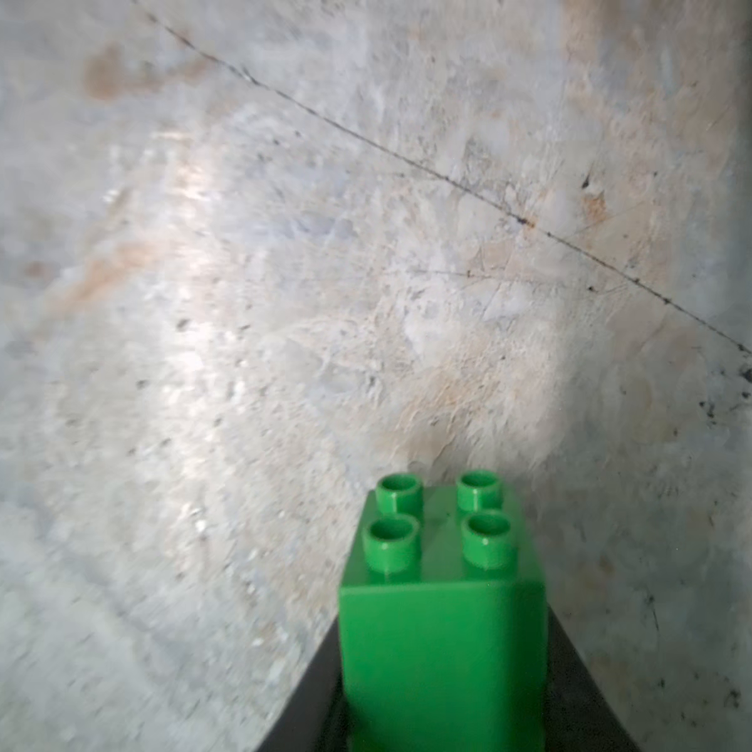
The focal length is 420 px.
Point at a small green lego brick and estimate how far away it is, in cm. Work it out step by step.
Pixel: (442, 613)
Opposite edges: (339, 611), (548, 611)
Apparent size = 548 − 339 = 209 px
True size ≈ 3.3 cm
Depth = focal length × true size / apparent size = 420 × 3.3 / 209 = 6.6 cm
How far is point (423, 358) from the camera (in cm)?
11.1
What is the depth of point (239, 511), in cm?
10.8
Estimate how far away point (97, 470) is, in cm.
10.3
